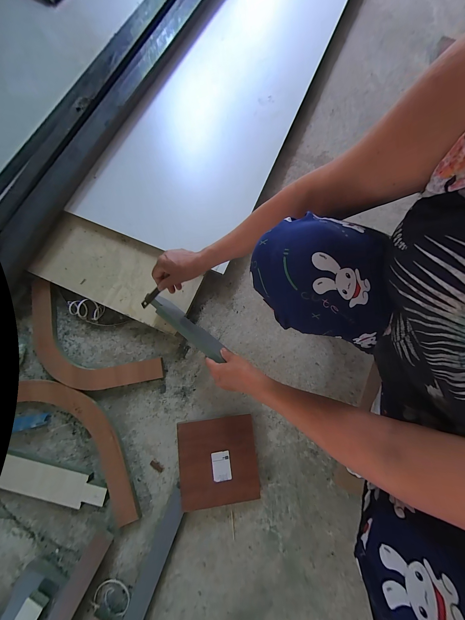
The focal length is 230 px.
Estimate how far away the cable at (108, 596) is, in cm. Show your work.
Endpoints: (110, 578), (110, 619)
True size ≈ 9.0 cm
Size in pixels = 619 - 578 = 41 px
Distance = focal length · true size / size in pixels = 230 · 9.0 / 41 = 50.5 cm
